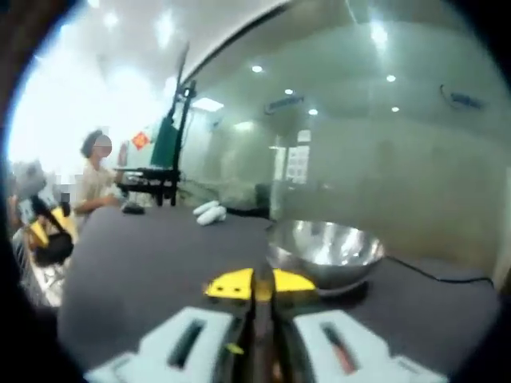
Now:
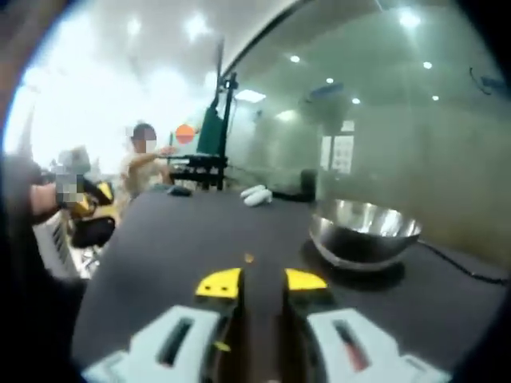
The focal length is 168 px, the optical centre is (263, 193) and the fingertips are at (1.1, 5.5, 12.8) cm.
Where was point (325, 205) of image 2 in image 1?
[282, 226]
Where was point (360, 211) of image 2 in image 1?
[319, 230]
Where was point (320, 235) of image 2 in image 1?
[278, 262]
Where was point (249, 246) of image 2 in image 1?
[208, 267]
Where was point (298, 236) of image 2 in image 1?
[255, 256]
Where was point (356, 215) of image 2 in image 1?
[315, 235]
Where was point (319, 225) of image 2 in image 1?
[277, 253]
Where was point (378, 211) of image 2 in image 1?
[339, 230]
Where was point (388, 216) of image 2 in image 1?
[349, 235]
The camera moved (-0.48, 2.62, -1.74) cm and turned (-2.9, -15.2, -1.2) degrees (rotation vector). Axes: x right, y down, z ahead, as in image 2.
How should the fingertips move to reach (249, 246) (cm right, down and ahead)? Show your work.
Match in image 1: (208, 267)
Lens distortion: too large to triangulate
Depth ≈ 29.5 cm
Right of the camera ≈ -2.6 cm
Down from the camera ≈ 9.7 cm
Offset = (right, down, depth) − fingertips = (-2.6, 9.7, 29.5) − (1.1, 5.5, 12.8) = (-3.7, 4.2, 16.7) cm
Would closing now pinch that exact spot? no
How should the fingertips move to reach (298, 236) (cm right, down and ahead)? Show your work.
Match in image 1: (255, 256)
Lens distortion: too large to triangulate
Depth ≈ 36.0 cm
Right of the camera ≈ 7.6 cm
Down from the camera ≈ 9.6 cm
Offset = (right, down, depth) − fingertips = (7.6, 9.6, 36.0) − (1.1, 5.5, 12.8) = (6.5, 4.1, 23.2) cm
Would closing now pinch that exact spot? no
